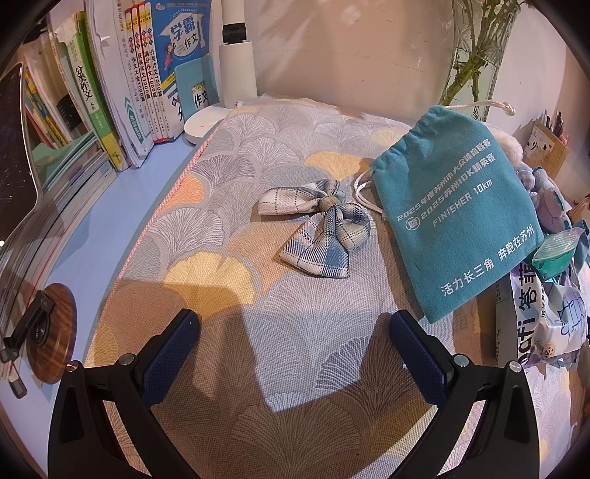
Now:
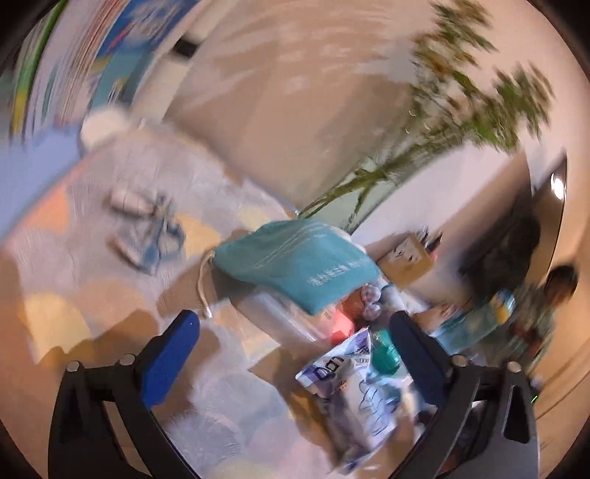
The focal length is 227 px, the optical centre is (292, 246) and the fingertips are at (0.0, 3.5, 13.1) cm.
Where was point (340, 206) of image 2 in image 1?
[460, 105]
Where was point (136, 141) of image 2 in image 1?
[242, 113]
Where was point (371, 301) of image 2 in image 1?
[528, 189]
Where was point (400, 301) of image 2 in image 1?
[552, 185]
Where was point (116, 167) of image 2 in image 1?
[234, 136]
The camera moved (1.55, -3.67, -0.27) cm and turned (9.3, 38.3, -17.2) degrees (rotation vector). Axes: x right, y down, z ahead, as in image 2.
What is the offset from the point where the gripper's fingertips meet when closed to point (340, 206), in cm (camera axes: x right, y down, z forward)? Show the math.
Same point in image 1: (460, 105)
Lens distortion: too large to triangulate
Depth by eye ≈ 35.3 cm
Right of the camera ≈ 7.7 cm
Down from the camera ≈ -6.4 cm
Offset = (right, down, depth) − fingertips = (7.7, -6.4, 35.3) − (0.0, 3.5, 13.1) = (7.7, -9.9, 22.2) cm
Is that point where the fingertips would close? no
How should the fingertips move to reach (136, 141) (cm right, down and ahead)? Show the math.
Same point in image 1: (242, 113)
Lens distortion: too large to triangulate
Depth by eye ≈ 17.0 cm
Right of the camera ≈ -15.8 cm
Down from the camera ≈ -10.6 cm
Offset = (right, down, depth) − fingertips = (-15.8, -10.6, 17.0) − (0.0, 3.5, 13.1) = (-15.8, -14.1, 3.9) cm
Is that point where the fingertips would close? no
